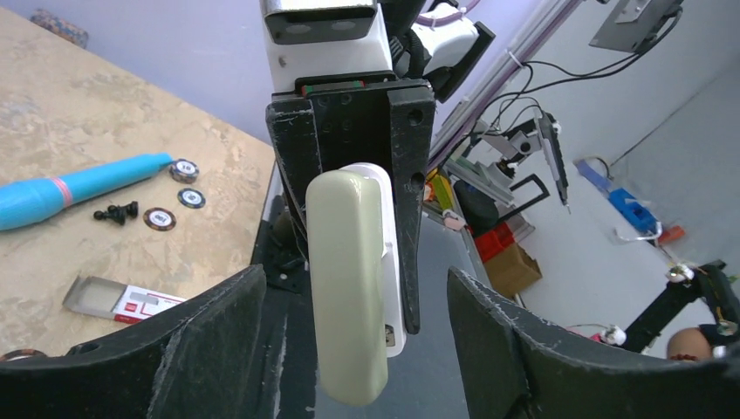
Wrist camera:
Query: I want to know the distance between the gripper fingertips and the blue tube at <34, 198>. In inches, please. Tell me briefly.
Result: The blue tube at <34, 198> is located 16.4 in from the end effector's fingertips.
